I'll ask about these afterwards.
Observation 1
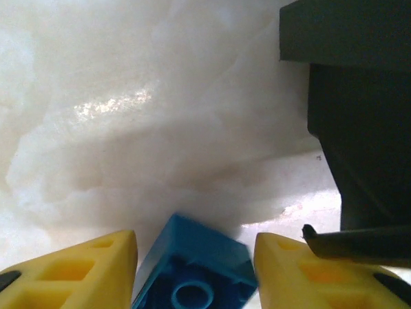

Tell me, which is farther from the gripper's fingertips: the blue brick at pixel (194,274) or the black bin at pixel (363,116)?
the black bin
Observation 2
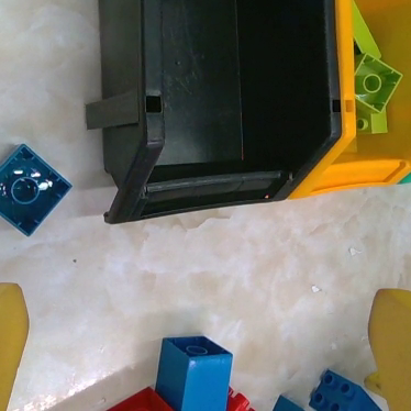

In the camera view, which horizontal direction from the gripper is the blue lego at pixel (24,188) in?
left
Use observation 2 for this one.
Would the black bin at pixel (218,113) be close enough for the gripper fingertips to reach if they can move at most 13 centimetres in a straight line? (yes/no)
no
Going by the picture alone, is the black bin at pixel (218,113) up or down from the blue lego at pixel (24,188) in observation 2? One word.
up
